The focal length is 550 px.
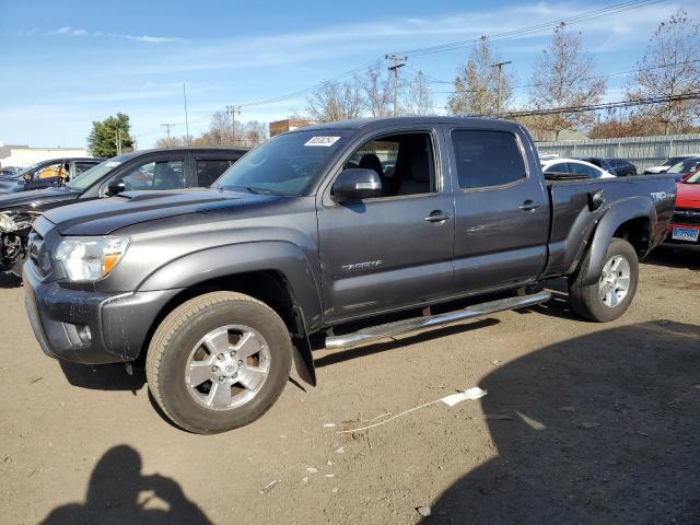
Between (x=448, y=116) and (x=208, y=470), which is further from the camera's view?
(x=448, y=116)

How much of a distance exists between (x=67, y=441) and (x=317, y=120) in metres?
44.3

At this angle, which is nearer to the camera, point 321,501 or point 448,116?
point 321,501

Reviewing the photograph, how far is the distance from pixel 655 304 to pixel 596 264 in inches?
61.9

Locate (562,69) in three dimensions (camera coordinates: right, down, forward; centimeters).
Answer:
(1455, -1320, 3775)

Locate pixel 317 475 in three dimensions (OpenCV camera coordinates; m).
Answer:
(-0.17, 1.15, 2.98)

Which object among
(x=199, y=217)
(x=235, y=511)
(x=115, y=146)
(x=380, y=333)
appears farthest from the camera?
(x=115, y=146)

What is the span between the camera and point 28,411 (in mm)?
3734

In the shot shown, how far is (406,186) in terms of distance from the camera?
15.1 ft

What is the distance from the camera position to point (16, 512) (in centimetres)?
267

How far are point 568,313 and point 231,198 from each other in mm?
3939

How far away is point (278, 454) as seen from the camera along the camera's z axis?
3197mm

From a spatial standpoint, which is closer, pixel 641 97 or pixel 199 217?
pixel 199 217

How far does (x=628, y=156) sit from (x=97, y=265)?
31.0m

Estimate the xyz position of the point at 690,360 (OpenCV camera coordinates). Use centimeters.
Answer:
(280, 81, 454)

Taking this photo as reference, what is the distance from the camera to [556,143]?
3275cm

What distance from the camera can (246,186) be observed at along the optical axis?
425 centimetres

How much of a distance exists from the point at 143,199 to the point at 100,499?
1.98 meters

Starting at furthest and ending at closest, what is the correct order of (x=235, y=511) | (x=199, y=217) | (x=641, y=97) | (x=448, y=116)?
(x=641, y=97) → (x=448, y=116) → (x=199, y=217) → (x=235, y=511)

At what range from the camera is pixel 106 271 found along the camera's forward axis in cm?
304

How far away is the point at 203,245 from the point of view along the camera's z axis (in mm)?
3199

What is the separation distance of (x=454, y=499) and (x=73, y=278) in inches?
93.6

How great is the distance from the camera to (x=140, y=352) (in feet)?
11.0
